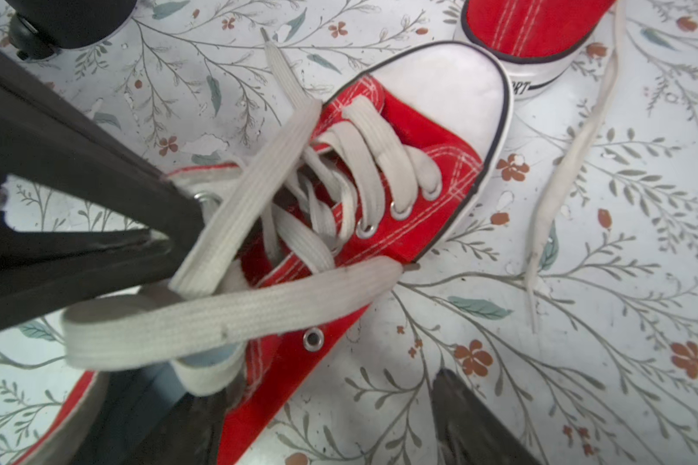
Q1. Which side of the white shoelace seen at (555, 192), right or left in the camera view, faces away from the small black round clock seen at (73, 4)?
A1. right

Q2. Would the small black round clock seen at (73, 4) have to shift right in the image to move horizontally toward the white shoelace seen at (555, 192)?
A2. yes

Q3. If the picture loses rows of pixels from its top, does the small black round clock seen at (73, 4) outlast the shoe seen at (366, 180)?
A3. no

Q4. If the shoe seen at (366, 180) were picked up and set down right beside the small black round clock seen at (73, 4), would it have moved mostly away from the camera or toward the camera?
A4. away from the camera

